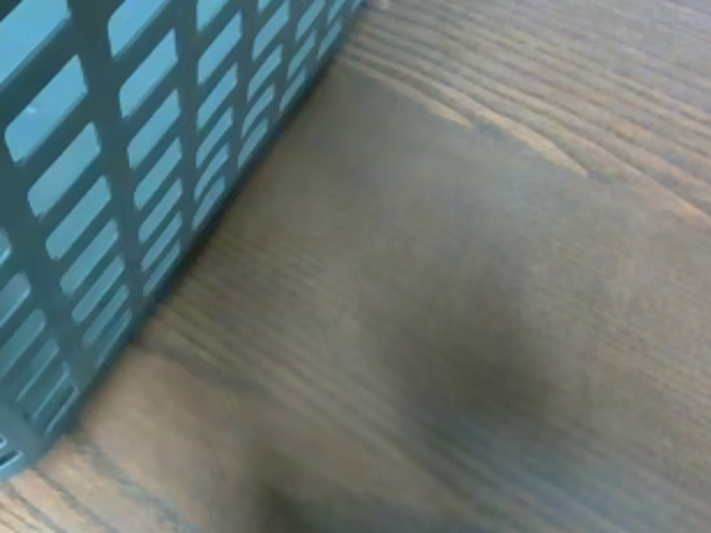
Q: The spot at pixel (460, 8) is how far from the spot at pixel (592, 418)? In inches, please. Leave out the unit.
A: 9.6
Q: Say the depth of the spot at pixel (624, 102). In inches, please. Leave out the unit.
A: 16.8
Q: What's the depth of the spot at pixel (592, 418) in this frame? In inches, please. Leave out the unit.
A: 13.2
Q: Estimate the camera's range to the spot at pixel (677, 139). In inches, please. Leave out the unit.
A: 16.4
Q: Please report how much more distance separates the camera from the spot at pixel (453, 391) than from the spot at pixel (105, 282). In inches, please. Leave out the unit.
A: 3.9
